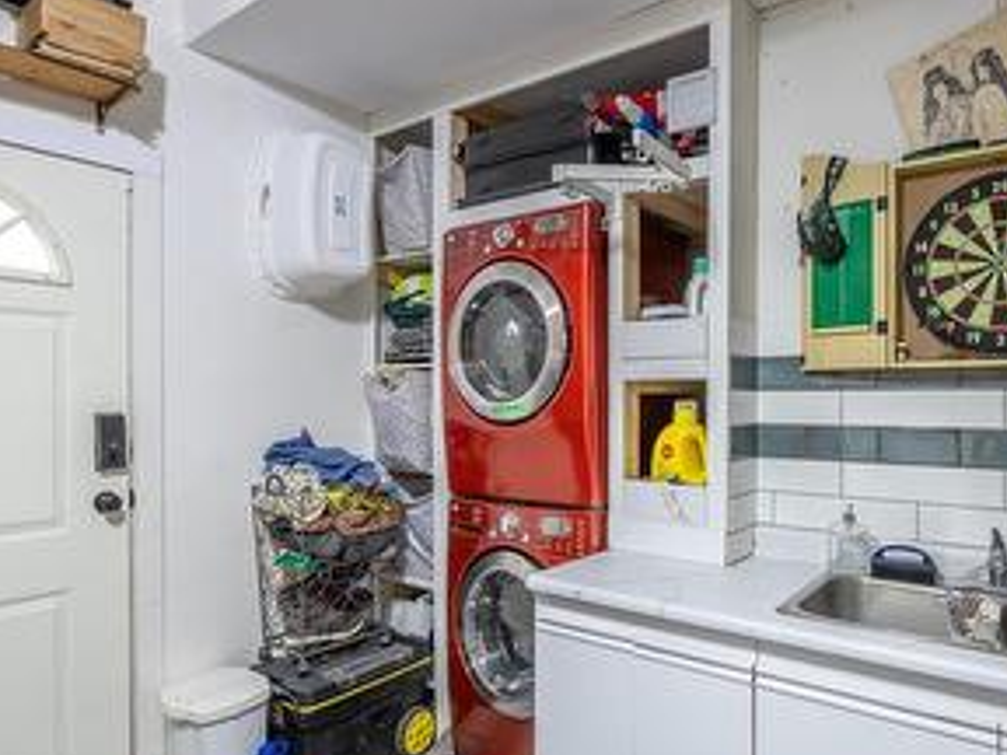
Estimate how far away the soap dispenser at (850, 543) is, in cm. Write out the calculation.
Opposite edges: (850, 503), (850, 573)
Real size ≈ 18.5 cm
Apparent size = 573 − 503 = 70 px
Focal length ≈ 670 px
Distance = focal length × real size ÷ apparent size = 670 × 18.5 ÷ 70 = 177.1 cm
